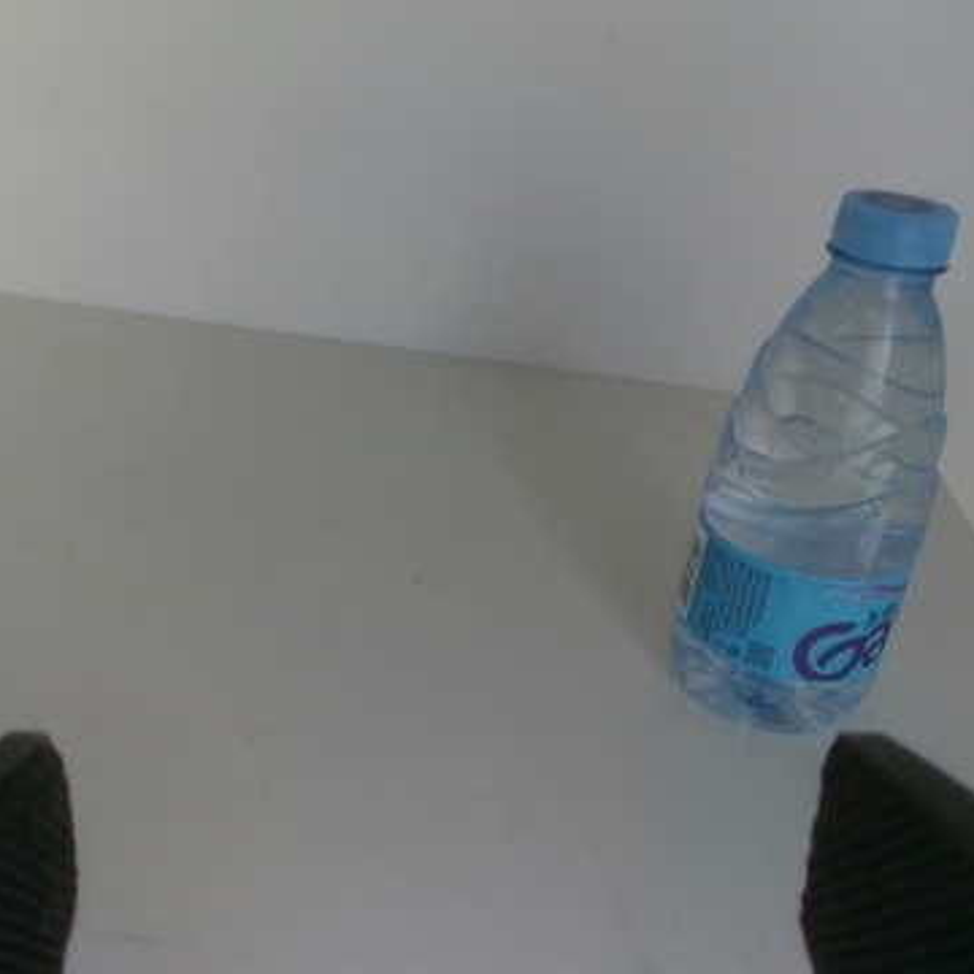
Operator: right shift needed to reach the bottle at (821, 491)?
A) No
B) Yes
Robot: B
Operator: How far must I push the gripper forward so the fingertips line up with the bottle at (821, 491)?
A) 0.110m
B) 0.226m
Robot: B
